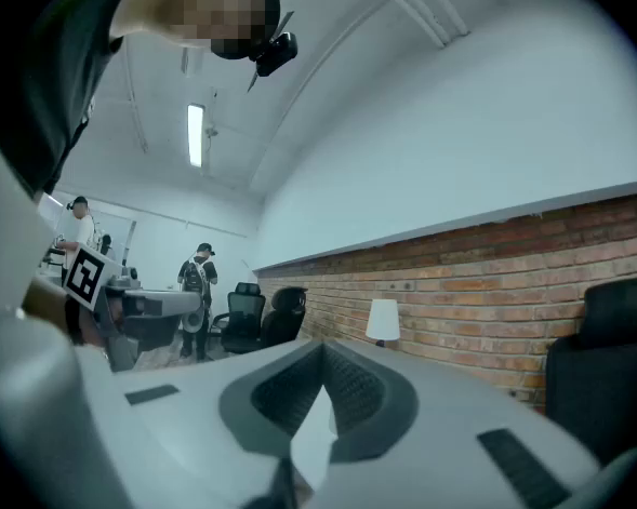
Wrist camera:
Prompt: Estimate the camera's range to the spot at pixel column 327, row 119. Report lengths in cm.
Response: 183.8 centimetres, roughly.

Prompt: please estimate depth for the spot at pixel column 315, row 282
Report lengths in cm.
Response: About 148.8 centimetres from the camera.

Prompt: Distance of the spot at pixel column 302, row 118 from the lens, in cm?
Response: Depth: 186.3 centimetres.

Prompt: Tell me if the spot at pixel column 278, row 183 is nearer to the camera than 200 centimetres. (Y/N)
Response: N

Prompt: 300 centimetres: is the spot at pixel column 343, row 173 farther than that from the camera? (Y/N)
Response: N

